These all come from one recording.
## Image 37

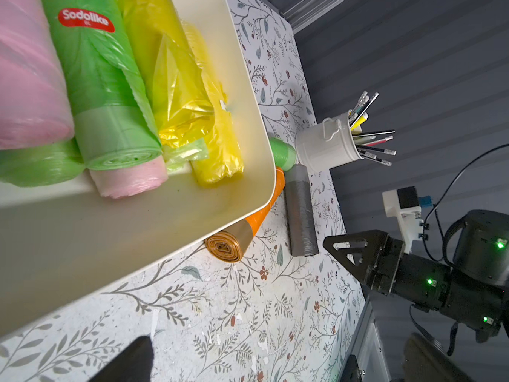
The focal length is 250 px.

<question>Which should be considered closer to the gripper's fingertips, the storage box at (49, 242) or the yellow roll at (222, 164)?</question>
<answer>the storage box</answer>
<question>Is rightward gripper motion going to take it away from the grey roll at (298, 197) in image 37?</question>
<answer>no</answer>
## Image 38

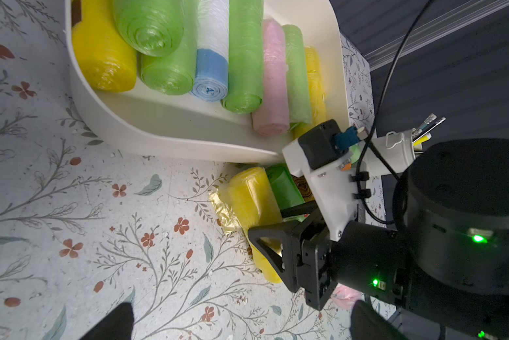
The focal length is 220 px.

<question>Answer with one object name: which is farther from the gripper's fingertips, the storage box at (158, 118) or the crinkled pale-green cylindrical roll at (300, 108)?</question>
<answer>the crinkled pale-green cylindrical roll</answer>
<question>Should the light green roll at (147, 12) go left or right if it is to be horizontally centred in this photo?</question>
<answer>right</answer>
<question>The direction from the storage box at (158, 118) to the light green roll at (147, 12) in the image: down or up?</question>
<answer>up</answer>
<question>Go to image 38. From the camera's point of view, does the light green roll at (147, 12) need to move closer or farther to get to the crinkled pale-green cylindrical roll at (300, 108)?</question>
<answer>farther</answer>
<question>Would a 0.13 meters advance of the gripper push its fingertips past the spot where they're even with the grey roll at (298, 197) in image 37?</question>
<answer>no</answer>
